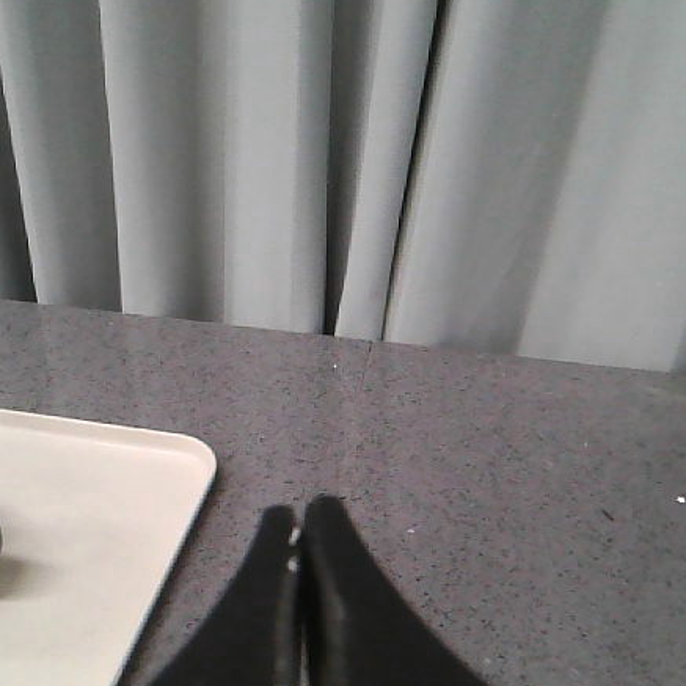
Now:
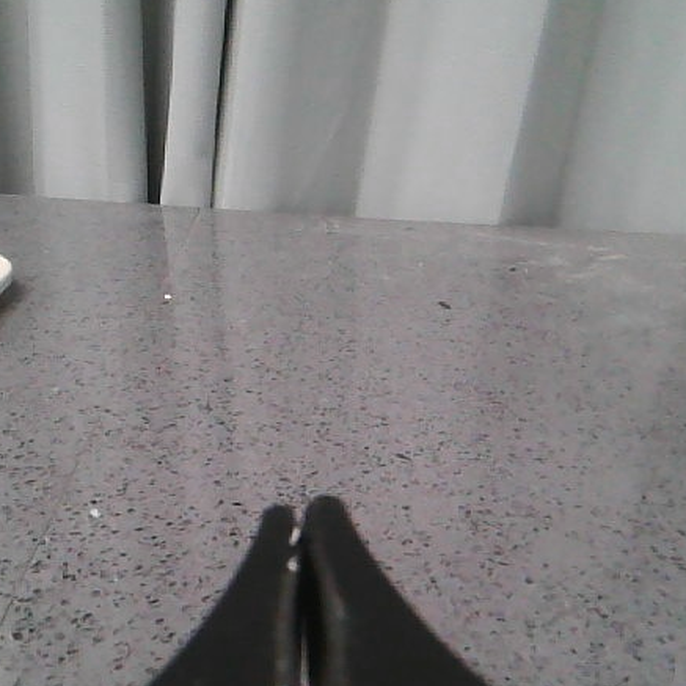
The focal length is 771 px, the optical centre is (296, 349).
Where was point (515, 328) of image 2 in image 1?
[676, 556]
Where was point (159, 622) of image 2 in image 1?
out of view
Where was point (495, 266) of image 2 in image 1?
[662, 447]
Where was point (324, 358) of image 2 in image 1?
[485, 592]
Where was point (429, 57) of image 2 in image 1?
[610, 211]
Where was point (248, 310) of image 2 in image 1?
[416, 510]
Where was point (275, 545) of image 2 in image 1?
on the gripper
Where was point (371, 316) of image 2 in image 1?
[532, 526]
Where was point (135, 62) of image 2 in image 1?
[322, 213]
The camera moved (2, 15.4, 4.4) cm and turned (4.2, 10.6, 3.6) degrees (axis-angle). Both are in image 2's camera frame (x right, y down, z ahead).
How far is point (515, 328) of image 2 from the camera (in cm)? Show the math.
Match in image 1: (676, 556)
Lens distortion: small
Corrected for the turn = (676, 556) rotated by (-4.2, -10.6, -3.6) degrees = (531, 582)
Parallax in y = 582 − 328 = 254 px
Pixels from centre = 582 − 349 = 233 px
Depth = (focal length × move down − pixels from centre × move ahead) ÷ parallax = (771 × 15.4 − 233 × 4.4) ÷ 254 = (11873.4 − 1025.2) ÷ 254 = 10848.2 ÷ 254 = 42.7 cm
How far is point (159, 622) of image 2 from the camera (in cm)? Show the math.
Match in image 1: out of view, so can't triangulate
Estimated depth ≈ 21.7 cm
